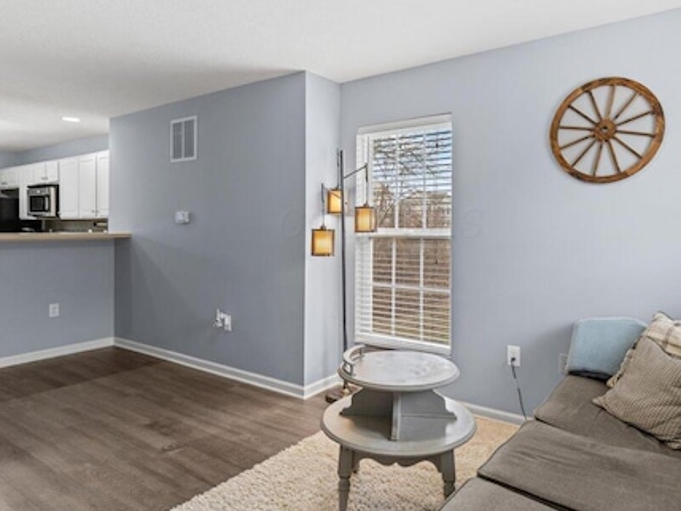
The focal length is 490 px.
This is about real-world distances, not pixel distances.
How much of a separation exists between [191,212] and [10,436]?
207 centimetres

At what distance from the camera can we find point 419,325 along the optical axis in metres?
3.55

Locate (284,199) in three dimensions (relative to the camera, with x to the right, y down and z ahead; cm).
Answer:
(-42, -43, 375)

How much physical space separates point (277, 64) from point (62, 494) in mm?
2790

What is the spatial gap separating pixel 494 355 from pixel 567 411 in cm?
114

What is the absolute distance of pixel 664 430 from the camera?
5.74 ft

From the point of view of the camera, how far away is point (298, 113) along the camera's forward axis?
3.62 m

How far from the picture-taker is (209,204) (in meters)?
4.31

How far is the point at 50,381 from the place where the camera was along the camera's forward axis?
4.18 metres

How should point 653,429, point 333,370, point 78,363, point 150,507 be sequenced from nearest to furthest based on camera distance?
1. point 653,429
2. point 150,507
3. point 333,370
4. point 78,363

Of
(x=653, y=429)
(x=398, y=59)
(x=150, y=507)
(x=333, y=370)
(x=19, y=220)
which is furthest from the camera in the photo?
(x=19, y=220)

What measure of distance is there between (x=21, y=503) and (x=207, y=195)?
2542 millimetres

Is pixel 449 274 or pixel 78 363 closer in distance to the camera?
pixel 449 274

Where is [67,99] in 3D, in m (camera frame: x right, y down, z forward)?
(-2.47, -1.43, 4.56)

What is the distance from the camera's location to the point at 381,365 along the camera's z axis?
2.20m

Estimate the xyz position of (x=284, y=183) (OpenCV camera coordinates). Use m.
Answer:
(-0.42, -0.55, 3.73)

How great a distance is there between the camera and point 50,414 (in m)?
3.45

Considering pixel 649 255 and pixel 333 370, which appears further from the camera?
pixel 333 370

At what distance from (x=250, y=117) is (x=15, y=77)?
1798mm

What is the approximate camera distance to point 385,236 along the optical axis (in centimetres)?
366

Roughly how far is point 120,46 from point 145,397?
7.99 ft

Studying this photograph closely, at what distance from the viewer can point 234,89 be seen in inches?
161
